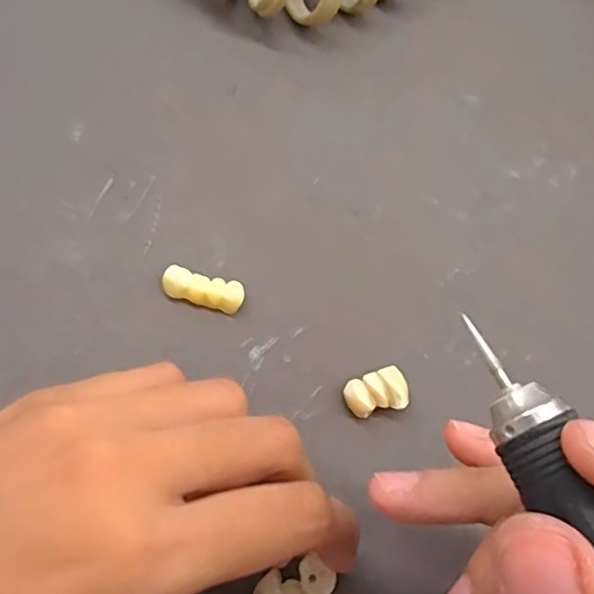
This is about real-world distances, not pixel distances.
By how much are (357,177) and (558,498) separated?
14.9 cm

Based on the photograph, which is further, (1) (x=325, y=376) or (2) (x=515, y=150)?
(2) (x=515, y=150)

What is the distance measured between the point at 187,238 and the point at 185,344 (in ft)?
0.131

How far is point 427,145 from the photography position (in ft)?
0.787

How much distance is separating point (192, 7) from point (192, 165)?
0.077 metres

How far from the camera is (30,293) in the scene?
219 mm

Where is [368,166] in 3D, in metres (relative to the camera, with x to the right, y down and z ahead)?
(0.027, -0.049, 0.236)

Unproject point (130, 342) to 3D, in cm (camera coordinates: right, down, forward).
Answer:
(-5.6, 1.5, 21.2)

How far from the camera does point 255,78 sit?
0.251m

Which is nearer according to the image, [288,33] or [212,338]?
[212,338]

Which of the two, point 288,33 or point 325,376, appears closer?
point 325,376

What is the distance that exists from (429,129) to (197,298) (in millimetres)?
111

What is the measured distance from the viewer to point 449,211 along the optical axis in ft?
0.762

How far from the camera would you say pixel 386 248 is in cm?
22.4

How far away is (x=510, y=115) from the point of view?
24.8 cm

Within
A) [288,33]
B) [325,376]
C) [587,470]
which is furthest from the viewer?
[288,33]

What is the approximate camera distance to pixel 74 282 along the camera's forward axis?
220 millimetres

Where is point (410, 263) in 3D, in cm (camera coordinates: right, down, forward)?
(4.0, -1.2, 22.4)

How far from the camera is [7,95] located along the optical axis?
242mm

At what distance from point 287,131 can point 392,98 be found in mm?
44

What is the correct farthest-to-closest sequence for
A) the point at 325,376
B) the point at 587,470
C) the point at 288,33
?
the point at 288,33
the point at 325,376
the point at 587,470

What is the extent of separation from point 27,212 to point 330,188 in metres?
0.111

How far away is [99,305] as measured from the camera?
21.7cm
